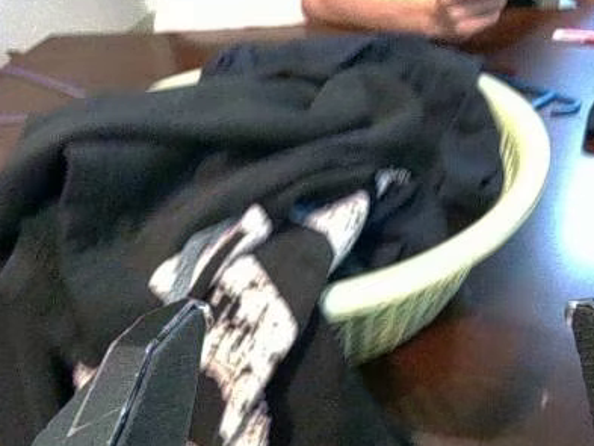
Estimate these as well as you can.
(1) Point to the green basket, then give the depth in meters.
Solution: (458,259), 0.247 meters
